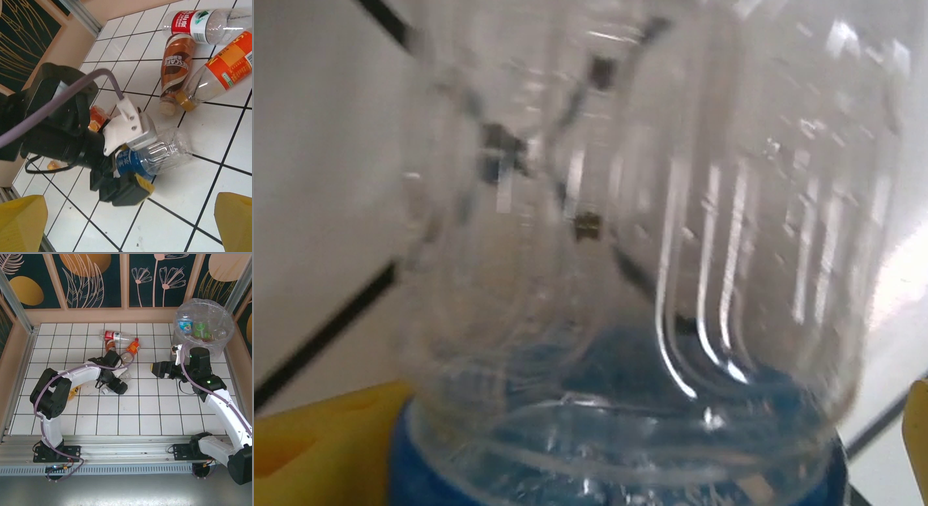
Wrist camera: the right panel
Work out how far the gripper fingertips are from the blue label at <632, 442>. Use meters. 0.010 meters.
